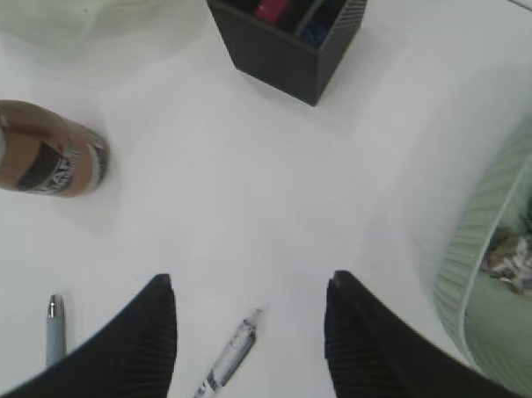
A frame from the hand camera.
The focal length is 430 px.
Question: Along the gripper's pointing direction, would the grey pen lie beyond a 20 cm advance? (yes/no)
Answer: no

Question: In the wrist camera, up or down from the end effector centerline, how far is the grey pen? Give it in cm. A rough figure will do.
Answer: down by 17 cm

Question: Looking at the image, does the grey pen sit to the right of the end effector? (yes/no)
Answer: no

